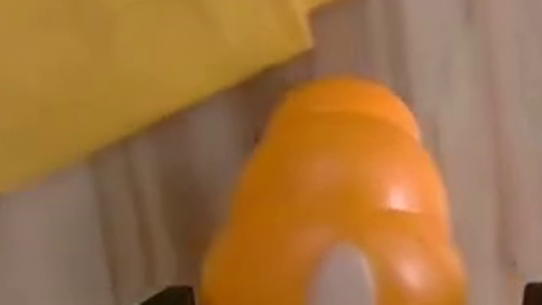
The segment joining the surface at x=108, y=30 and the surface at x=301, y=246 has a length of 2 inches.
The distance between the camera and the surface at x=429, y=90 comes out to 5 inches.
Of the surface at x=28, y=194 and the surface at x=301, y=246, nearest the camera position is the surface at x=301, y=246.
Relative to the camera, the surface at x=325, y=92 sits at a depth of 4 inches.
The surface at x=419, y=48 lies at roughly 5 inches from the camera.
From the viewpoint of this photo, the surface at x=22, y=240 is 5 inches away.
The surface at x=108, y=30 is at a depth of 4 inches.
